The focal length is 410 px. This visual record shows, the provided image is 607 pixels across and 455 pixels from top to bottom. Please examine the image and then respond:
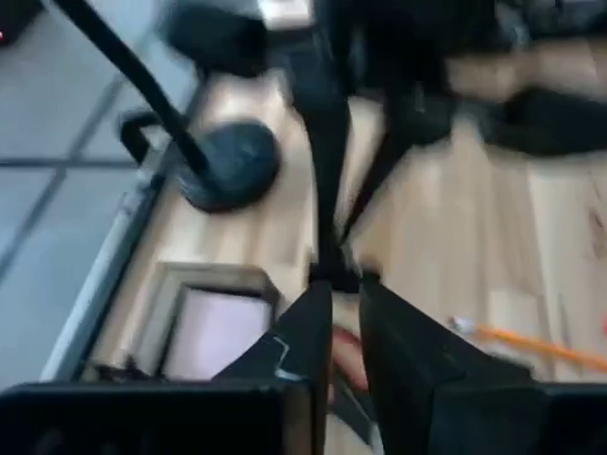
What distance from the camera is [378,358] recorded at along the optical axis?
0.082 metres

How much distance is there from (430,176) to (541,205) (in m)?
0.111

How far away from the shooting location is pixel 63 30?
9.287 ft

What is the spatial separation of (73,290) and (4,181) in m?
0.893

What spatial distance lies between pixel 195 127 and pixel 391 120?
1.409 feet

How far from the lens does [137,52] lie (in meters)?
2.476

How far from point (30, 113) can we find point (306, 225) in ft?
8.325

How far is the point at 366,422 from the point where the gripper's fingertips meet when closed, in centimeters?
24.7

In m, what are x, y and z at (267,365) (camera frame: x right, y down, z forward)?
(-0.005, 0.021, 0.063)

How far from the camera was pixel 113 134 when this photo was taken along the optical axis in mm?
2060

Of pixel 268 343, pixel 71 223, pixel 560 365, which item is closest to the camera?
pixel 268 343

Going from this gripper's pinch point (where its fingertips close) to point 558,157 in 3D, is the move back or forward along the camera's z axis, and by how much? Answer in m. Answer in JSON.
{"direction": "forward", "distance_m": 0.054}

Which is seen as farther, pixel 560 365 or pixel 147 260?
pixel 147 260

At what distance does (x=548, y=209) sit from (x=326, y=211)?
0.280 m

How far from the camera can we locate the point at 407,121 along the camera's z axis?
0.186 meters

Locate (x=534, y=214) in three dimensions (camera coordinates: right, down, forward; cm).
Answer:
(22.1, -1.3, 38.3)

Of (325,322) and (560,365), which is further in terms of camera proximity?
(560,365)

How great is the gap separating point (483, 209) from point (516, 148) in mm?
245

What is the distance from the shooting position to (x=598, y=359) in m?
0.304

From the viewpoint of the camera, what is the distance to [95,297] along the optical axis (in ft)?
1.401

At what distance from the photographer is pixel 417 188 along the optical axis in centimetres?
42.8

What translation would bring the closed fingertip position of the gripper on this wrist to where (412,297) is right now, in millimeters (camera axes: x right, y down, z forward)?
(85, 43, 256)

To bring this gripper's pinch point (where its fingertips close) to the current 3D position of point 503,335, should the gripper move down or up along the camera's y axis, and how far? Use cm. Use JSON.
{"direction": "down", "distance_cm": 6.9}

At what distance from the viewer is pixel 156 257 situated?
17.88 inches

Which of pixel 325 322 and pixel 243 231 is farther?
pixel 243 231

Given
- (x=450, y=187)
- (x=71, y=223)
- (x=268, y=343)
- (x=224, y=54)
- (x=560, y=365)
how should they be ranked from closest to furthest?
(x=268, y=343) → (x=224, y=54) → (x=560, y=365) → (x=450, y=187) → (x=71, y=223)

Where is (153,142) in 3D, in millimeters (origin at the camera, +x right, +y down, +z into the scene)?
(-199, -113, 550)
